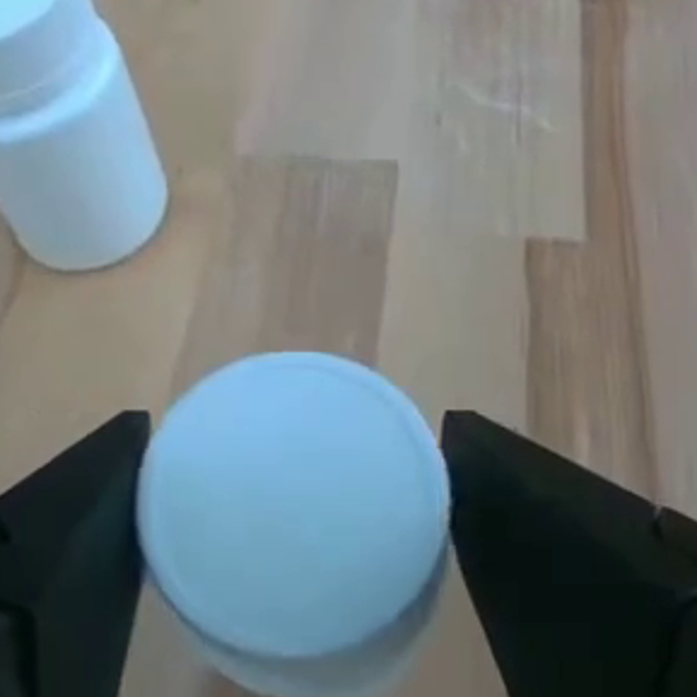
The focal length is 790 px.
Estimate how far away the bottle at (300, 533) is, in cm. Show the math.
Physical span ≈ 3.4 cm
Edges: (138, 533), (449, 533)
Span in pixels = 449 − 138 = 311 px
Depth = focal length × physical span / span in pixels = 790 × 3.4 / 311 = 8.6 cm
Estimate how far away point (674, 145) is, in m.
0.188
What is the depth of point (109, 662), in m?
0.084
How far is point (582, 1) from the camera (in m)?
0.216
